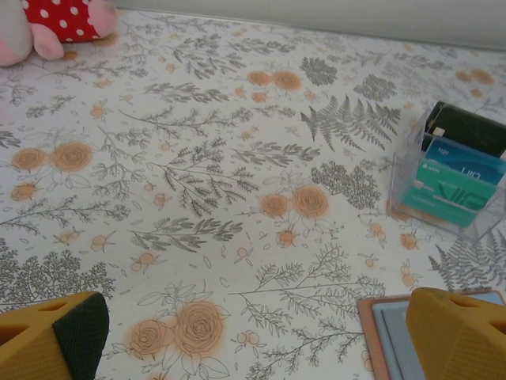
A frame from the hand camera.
Q: Quick check: fingertips to the floral table cover seen at (195, 164), along the approach axis, how far?
a) 81.6cm b) 45.7cm c) 14.4cm d) 25.6cm
A: d)
Q: Quick check: fingertips to the dark VIP card seen at (451, 122), along the approach axis, how far?
a) 49.3cm b) 16.1cm c) 28.1cm d) 9.2cm
A: c)
Q: Before grasping the floral table cover seen at (195, 164), should you move the gripper right?
a) No b) Yes
A: a)
Q: Which direction and how far sideways to align the fingertips with the dark VIP card seen at (451, 122)?
a) right 22.3cm b) left 22.3cm
A: a)
